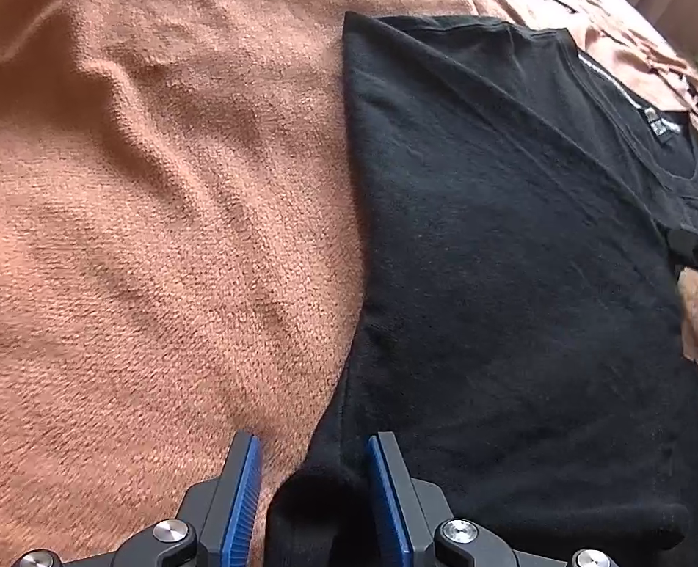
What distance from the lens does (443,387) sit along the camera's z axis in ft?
0.443

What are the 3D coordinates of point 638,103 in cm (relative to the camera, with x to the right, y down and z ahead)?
(24.3, -15.4, 29.7)

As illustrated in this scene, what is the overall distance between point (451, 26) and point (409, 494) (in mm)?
239

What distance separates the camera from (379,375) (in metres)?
0.130

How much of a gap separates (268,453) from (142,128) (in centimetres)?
12.0

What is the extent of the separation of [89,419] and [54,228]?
0.063 m

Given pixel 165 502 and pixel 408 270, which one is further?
pixel 408 270

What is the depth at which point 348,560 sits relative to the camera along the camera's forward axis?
9.6 centimetres

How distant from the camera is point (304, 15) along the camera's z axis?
199 mm

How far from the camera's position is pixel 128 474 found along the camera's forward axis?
95 mm

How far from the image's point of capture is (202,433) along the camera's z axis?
107mm

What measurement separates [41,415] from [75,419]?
0.034 feet

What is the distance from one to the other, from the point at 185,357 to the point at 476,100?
6.99 inches

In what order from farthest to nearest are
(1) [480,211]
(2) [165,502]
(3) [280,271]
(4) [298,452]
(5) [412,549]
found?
(1) [480,211] → (3) [280,271] → (4) [298,452] → (2) [165,502] → (5) [412,549]

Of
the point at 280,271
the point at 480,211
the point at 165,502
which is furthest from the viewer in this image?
the point at 480,211

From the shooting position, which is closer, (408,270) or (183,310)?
(183,310)

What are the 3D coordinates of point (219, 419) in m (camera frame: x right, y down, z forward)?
(-0.034, 0.036, 0.111)

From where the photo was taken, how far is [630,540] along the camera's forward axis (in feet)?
0.387

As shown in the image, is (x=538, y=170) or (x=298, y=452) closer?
(x=298, y=452)

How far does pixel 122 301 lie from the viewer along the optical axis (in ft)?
0.385

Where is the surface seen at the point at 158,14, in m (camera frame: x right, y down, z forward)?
(-0.082, -0.125, 0.165)

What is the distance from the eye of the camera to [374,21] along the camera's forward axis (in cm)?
20.3

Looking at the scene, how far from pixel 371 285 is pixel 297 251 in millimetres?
26
